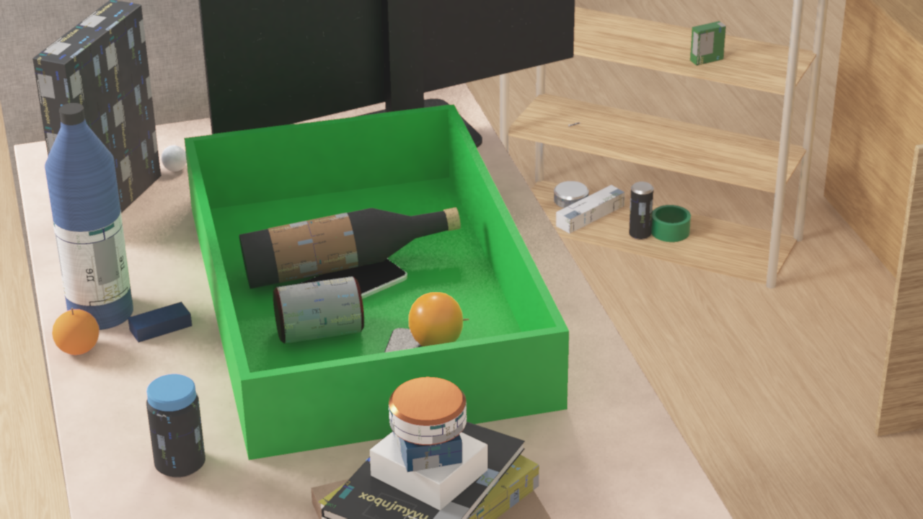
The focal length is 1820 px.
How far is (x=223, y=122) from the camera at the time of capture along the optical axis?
269.2cm

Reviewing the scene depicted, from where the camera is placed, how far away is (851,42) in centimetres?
419.2

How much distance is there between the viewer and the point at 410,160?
2.714 m

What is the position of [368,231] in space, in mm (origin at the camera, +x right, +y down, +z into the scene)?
(-126, -38, 2476)

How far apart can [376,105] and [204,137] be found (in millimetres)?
409

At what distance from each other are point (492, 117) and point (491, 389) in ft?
8.753

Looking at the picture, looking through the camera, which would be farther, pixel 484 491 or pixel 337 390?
pixel 337 390

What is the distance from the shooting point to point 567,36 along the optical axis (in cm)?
289.6

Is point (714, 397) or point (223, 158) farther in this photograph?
point (714, 397)

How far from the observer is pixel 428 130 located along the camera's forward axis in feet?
8.836

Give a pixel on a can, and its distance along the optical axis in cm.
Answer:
(318,310), 235.1 cm

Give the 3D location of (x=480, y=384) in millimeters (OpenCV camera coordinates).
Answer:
(23, 152, 2216)

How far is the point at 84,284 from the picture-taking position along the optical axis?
2385mm

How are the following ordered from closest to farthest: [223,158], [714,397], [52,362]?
[52,362] < [223,158] < [714,397]

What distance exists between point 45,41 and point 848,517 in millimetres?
1747

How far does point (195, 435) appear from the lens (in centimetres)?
214.3

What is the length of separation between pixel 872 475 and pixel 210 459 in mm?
1792

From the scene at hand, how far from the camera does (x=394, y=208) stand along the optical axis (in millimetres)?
2671
